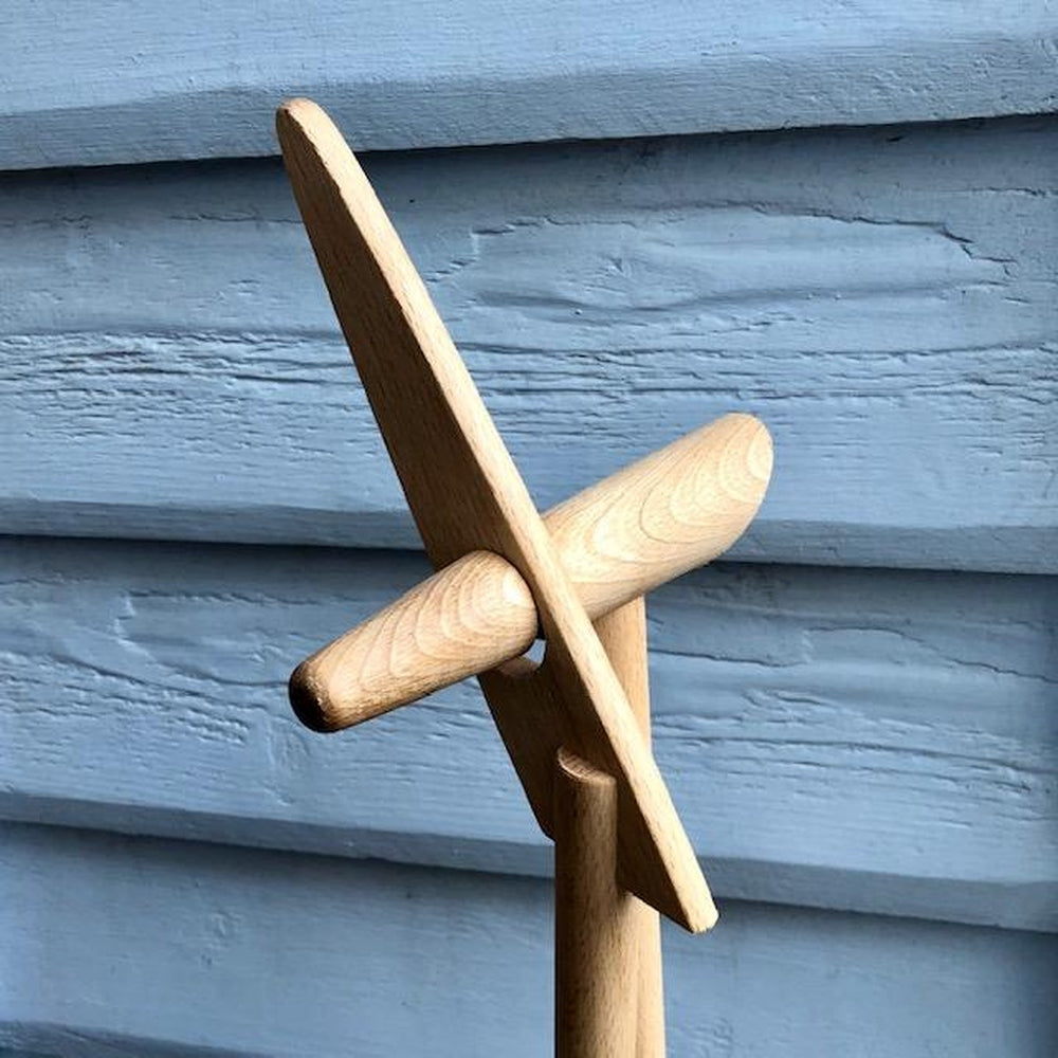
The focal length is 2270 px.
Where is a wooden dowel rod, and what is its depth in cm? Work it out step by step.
Pixel: (590, 550)
Opposite edges: (298, 711), (768, 453)
Span in pixels = √((768 − 298)² + (711 − 453)²) = 536 px
Physical span ≈ 13.0 cm
Distance from the camera = focal length × physical span ÷ span in pixels = 2270 × 13.0 ÷ 536 = 55.1 cm
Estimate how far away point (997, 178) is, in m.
0.692
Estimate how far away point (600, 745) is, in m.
0.531
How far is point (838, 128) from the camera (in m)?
0.697
